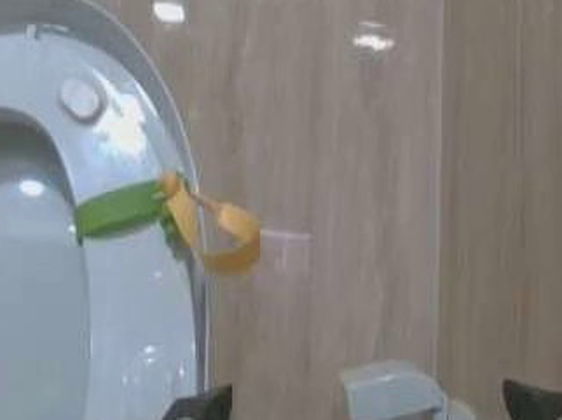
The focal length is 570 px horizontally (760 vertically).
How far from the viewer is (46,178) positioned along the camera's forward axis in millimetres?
530

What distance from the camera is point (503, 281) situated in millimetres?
599

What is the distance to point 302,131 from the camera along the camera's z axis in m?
0.837

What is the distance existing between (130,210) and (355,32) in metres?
0.490

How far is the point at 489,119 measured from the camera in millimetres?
658

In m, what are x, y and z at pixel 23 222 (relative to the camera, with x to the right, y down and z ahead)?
(-0.225, 0.008, 0.524)

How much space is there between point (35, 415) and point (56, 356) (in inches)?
1.52

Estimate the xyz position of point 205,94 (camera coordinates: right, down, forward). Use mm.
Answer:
(-106, -125, 832)

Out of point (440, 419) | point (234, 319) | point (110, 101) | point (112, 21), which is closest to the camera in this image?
point (110, 101)

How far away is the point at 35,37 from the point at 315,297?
1.428 feet

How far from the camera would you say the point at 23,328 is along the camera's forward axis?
0.500 metres

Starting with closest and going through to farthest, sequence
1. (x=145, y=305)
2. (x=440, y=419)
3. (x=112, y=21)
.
(x=145, y=305), (x=112, y=21), (x=440, y=419)

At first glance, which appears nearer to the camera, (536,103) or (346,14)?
(536,103)

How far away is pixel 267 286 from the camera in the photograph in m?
0.817

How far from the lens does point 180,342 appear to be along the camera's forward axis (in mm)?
438

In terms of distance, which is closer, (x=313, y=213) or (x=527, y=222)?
(x=527, y=222)

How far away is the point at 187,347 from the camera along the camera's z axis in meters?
0.436

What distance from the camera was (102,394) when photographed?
0.424 metres

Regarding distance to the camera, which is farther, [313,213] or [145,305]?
[313,213]

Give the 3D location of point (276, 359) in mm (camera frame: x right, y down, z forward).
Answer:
(-3, 161, 810)

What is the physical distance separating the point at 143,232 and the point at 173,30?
0.421 m

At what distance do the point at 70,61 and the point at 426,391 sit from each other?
471mm

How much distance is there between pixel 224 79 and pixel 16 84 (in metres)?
0.349
